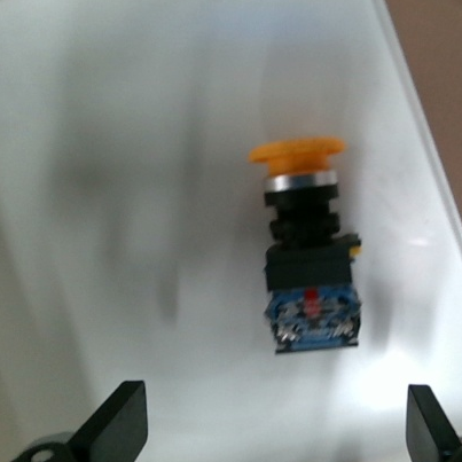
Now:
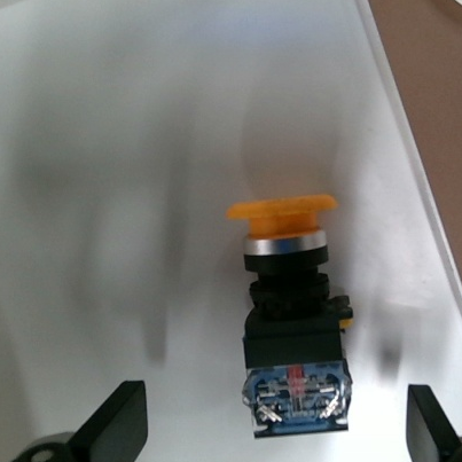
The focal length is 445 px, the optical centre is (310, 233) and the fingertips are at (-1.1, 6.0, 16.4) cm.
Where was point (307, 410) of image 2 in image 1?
[322, 329]
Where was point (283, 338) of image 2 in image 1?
[300, 264]
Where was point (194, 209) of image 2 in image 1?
[217, 160]
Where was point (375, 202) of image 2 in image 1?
[381, 150]
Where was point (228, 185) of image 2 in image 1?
[247, 137]
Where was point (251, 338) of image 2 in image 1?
[272, 264]
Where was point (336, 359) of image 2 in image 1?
[347, 282]
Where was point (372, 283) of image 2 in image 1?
[378, 223]
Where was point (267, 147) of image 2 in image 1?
[282, 101]
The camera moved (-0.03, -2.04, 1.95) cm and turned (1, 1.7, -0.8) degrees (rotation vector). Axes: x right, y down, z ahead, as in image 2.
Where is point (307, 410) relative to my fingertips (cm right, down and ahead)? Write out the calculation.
Same point in image 1: (322, 329)
Lens distortion: small
Without the rotation = (322, 329) rotated by (-1, -1.7, 0.8) degrees = (307, 337)
Disparity in y = 337 - 410 = -73 px
Pixels from centre = 337 - 233 = 104 px
Depth = (focal length * move down - pixels from centre * move ahead) / disparity = (445 * (-2.04) - 104 * 1.95) / (-73) = (-907.8 - 202.8) / (-73) = -1110.6 / (-73) = 15.2 cm
Right of the camera = (x - centre x) * depth / focal length = (307 - 310) * 15.2 / 445 = -0.1 cm
Down from the camera = (y - centre y) * depth / focal length = (410 - 233) * 15.2 / 445 = 6.0 cm
Offset = (right, down, depth) - fingertips = (-0.1, 6.0, 15.2) - (-1.1, 6.0, 16.4) = (1.0, 0.0, -1.2) cm
Between the fingers? yes
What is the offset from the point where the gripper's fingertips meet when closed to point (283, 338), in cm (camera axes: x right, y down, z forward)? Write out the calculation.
Same point in image 1: (300, 264)
Lens distortion: small
Without the rotation = (300, 264) rotated by (-1, -1.7, 0.8) degrees = (286, 272)
Disparity in y = 272 - 338 = -66 px
Pixels from centre = 272 - 233 = 39 px
Depth = (focal length * move down - pixels from centre * move ahead) / disparity = (445 * (-2.04) - 39 * 1.95) / (-66) = (-907.8 - 76.05) / (-66) = -983.85 / (-66) = 14.9 cm
Right of the camera = (x - centre x) * depth / focal length = (283 - 310) * 14.9 / 445 = -0.9 cm
Down from the camera = (y - centre y) * depth / focal length = (338 - 233) * 14.9 / 445 = 3.5 cm
Offset = (right, down, depth) - fingertips = (-0.9, 3.5, 14.9) - (-1.1, 6.0, 16.4) = (0.2, -2.5, -1.5) cm
Between the fingers? no
